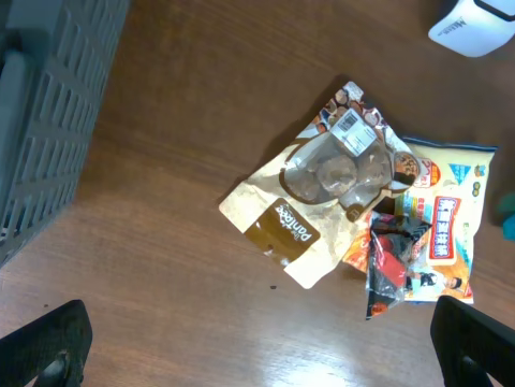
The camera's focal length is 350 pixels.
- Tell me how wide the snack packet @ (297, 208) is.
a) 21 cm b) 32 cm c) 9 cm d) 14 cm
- d
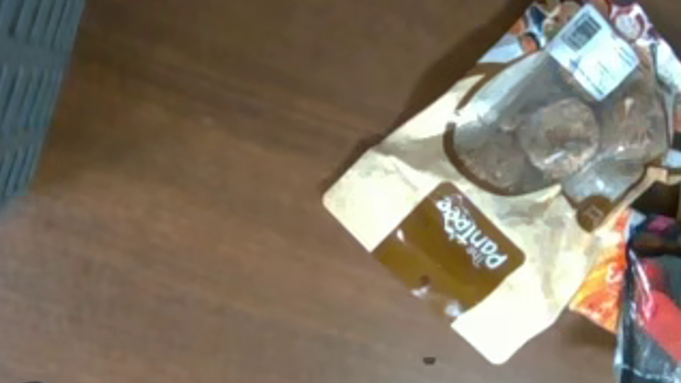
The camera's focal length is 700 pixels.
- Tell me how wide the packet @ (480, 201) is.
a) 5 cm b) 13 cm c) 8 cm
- b
